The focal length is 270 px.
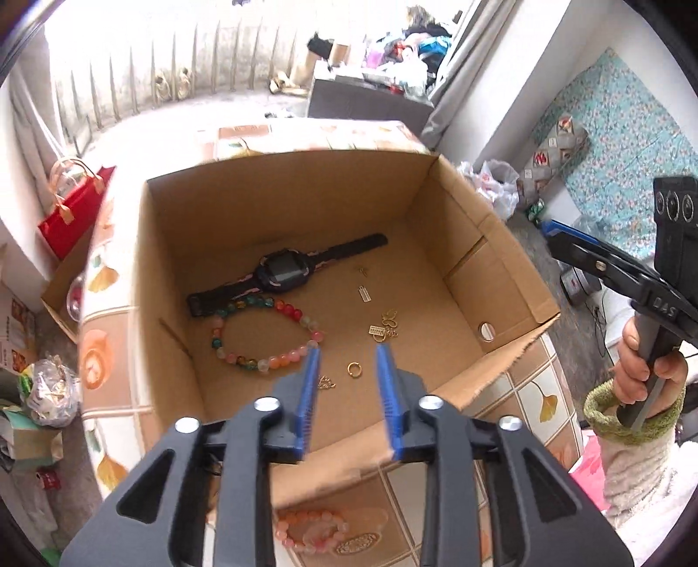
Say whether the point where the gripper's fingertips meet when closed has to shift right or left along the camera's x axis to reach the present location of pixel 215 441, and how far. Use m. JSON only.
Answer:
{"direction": "left", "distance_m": 0.038}

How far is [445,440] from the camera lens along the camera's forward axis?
2.36 inches

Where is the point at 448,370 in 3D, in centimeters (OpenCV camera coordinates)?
(10.8, 8.7, 25.7)

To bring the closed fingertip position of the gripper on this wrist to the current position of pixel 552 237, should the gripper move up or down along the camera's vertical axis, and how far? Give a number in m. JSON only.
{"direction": "up", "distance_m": 0.068}

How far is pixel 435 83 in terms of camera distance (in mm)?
1104

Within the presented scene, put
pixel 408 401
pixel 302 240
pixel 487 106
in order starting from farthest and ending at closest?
pixel 487 106 > pixel 302 240 > pixel 408 401

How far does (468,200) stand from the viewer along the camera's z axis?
0.802ft

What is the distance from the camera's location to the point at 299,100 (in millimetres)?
1469

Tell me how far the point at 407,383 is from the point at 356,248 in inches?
8.73

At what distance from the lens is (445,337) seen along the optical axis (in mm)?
276

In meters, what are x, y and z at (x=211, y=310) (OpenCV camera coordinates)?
(-0.120, 0.020, 0.217)

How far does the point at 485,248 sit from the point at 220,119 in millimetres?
1562

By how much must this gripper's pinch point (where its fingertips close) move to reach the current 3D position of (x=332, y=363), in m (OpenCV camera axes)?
(-0.012, 0.033, 0.103)

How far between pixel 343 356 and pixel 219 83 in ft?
6.668

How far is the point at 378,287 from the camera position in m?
0.286

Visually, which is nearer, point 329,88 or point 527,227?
point 329,88

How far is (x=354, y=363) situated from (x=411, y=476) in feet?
0.394

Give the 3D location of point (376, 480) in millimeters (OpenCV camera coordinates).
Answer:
(26, 162, 183)

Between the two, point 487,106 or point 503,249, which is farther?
point 487,106

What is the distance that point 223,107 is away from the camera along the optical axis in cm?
125.9

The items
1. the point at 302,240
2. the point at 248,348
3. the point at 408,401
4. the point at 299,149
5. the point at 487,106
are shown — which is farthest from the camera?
the point at 487,106

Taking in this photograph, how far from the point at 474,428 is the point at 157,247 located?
0.713 feet

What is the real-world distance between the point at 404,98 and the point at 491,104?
545mm

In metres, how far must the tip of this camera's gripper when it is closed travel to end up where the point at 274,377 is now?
0.109

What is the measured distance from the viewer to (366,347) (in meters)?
0.249

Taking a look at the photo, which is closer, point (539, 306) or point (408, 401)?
point (408, 401)

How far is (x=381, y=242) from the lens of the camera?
31.4cm
